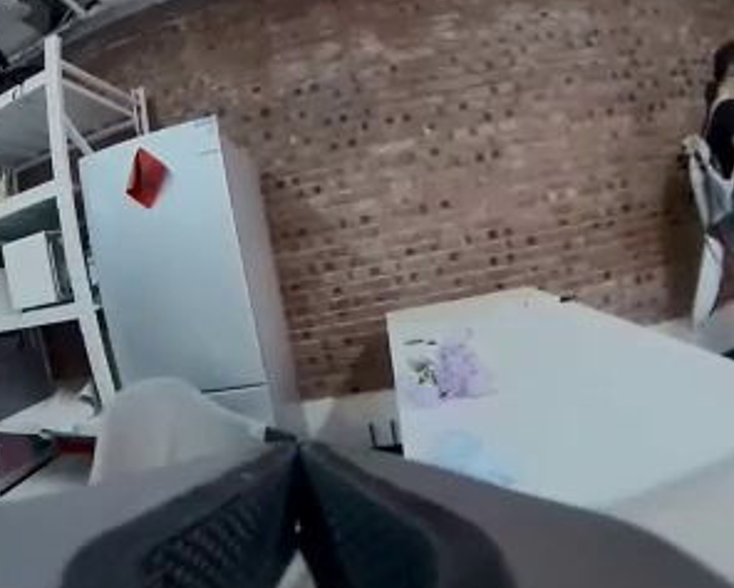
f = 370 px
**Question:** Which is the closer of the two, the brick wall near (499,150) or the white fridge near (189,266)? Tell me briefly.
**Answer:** The white fridge is the nearer one.

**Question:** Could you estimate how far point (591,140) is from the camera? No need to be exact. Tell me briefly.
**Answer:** Approximately 1613 millimeters.

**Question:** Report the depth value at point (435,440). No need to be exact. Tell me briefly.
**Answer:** 581 millimeters or so.

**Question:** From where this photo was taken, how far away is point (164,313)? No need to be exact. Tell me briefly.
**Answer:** Around 1068 millimeters.

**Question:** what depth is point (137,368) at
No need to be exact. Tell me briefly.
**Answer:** I'd estimate 1093 millimeters.

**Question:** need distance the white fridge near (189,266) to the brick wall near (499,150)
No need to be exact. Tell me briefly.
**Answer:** I'd say 1398 millimeters.

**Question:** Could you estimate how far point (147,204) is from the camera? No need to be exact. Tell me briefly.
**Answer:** Close to 1010 millimeters.

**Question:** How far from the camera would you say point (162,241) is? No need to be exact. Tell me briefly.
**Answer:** Roughly 1031 millimeters from the viewpoint.

